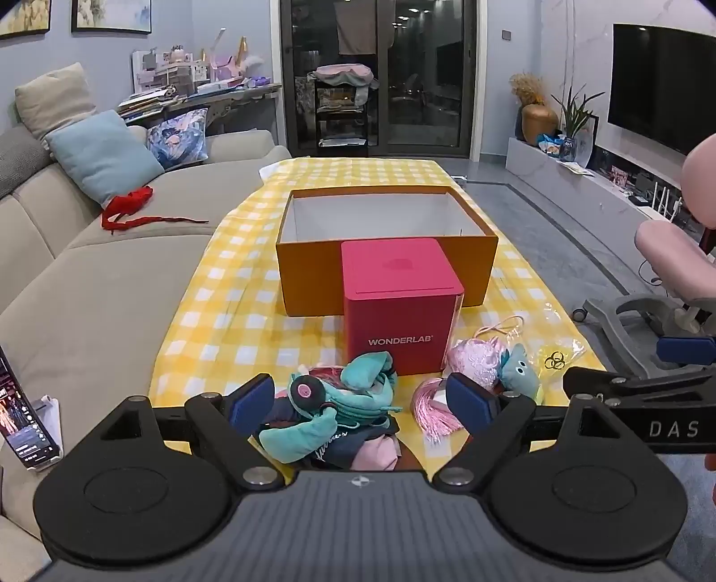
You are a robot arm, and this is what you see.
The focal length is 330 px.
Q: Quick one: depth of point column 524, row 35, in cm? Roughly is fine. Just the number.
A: 191
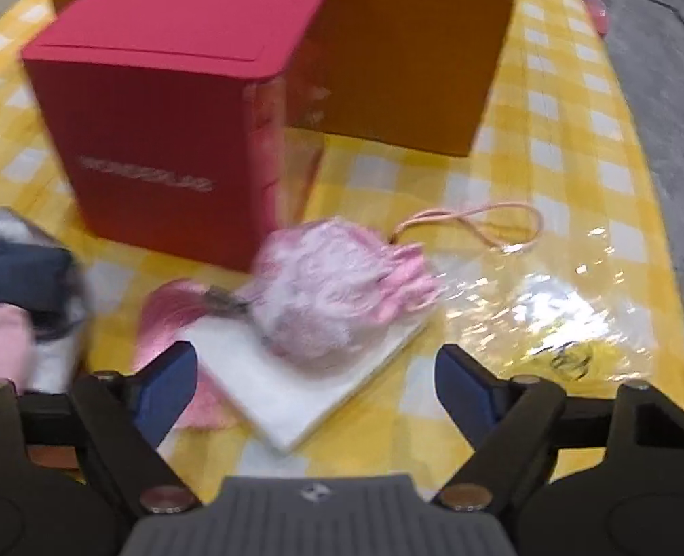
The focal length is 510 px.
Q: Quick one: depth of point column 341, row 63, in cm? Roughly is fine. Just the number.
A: 27
